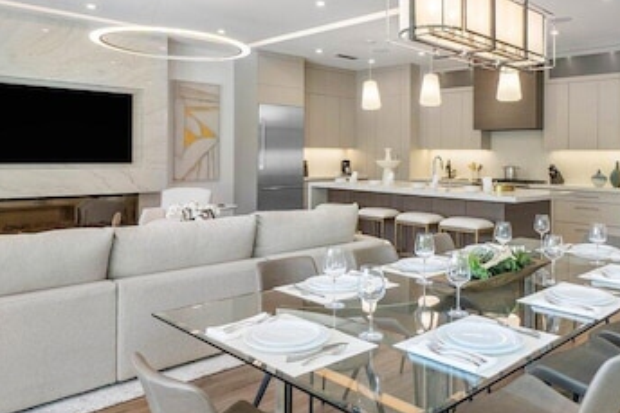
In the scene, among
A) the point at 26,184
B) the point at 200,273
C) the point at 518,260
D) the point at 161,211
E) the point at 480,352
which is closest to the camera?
the point at 480,352

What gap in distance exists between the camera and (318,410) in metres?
2.92

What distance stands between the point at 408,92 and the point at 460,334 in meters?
7.66

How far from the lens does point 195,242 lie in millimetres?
3370

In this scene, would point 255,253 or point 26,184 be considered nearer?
point 255,253

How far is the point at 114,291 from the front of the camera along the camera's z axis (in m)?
3.08

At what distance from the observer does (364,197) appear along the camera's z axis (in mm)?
6926

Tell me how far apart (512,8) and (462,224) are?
2.65 meters

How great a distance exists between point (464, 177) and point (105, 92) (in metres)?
5.59

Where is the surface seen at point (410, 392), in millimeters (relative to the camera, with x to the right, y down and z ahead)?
(276, 494, 1502)

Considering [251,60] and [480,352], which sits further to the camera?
[251,60]

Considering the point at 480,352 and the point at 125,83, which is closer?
the point at 480,352

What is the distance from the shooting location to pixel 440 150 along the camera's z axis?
362 inches

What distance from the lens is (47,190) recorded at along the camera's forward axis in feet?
22.0

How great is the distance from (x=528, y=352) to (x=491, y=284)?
0.83 meters

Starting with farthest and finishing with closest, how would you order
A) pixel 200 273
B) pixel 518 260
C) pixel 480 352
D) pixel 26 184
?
pixel 26 184 → pixel 200 273 → pixel 518 260 → pixel 480 352

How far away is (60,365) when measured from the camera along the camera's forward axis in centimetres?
298

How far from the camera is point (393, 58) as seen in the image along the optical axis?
8433 millimetres

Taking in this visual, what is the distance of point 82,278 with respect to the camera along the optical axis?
3.06 metres

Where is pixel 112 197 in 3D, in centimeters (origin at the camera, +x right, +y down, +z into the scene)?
(-245, -15, 721)

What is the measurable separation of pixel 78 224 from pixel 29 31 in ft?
7.64

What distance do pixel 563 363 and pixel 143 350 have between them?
2.22 m

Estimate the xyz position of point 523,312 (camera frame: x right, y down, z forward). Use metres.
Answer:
(0.84, 0.41, 2.10)
